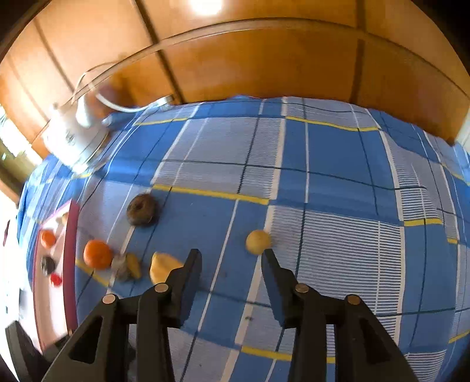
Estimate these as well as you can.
Input: Can you estimate how far the small yellow round fruit at (258, 240) is from the yellow chunk at (164, 263)?
A) 195 millimetres
B) 94 millimetres
C) 45 millimetres
D) 22 millimetres
Output: B)
Input: check: width of the small yellow round fruit at (258, 240) < 50 millimetres?
A) No
B) Yes
Output: B)
